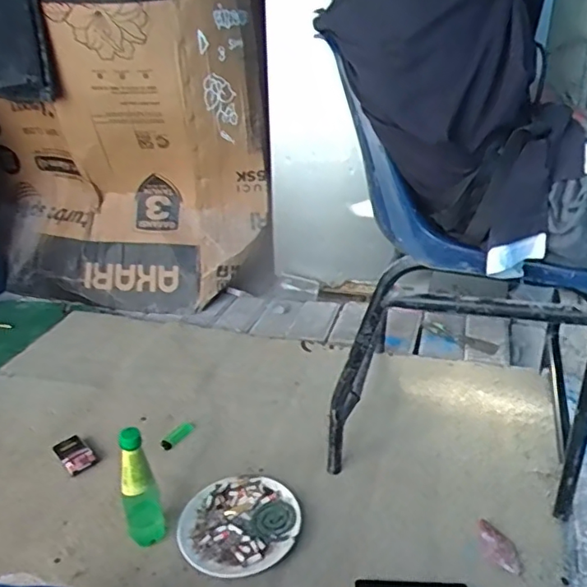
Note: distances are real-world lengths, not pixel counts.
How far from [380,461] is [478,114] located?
66.7cm

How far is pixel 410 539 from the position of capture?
0.900 meters

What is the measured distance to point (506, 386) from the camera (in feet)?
4.132

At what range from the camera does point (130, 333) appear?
63.07 inches

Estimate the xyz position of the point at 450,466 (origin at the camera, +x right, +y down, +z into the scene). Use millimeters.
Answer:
(294, 325, 1062)

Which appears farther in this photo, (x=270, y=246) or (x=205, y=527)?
(x=270, y=246)

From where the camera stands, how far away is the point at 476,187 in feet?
2.256

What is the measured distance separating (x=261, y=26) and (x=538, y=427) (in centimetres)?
118.3

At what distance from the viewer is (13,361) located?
4.598ft

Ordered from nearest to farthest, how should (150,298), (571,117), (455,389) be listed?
(571,117) → (455,389) → (150,298)

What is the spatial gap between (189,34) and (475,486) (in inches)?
47.05

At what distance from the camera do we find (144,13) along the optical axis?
125.8 centimetres

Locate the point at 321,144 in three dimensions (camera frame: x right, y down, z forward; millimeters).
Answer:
(79, -426, 1613)

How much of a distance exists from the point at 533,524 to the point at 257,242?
1.059m

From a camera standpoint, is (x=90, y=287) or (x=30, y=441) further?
(x=90, y=287)

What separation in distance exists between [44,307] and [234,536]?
43.76 inches

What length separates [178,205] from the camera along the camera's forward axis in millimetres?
1692

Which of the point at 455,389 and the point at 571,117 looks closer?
the point at 571,117

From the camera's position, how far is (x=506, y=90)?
2.118 feet

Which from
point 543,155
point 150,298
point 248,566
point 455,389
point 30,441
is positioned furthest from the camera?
point 150,298

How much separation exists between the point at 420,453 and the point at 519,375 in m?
0.366

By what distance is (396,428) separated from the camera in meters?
1.156

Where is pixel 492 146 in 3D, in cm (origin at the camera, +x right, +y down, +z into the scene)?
(23.5, -17.3, 66.7)
